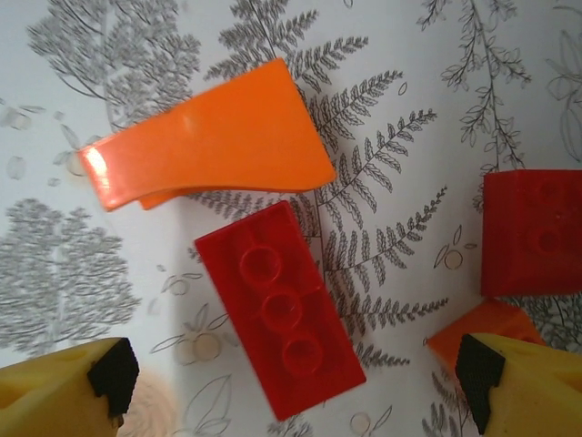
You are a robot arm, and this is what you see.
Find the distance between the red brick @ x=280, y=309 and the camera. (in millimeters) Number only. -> 111
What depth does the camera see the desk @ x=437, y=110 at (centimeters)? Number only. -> 13.4
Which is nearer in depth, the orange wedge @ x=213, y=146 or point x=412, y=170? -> orange wedge @ x=213, y=146
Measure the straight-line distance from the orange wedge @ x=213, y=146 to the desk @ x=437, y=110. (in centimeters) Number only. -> 8.7
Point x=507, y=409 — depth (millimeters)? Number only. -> 75
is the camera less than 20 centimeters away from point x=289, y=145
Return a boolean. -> true
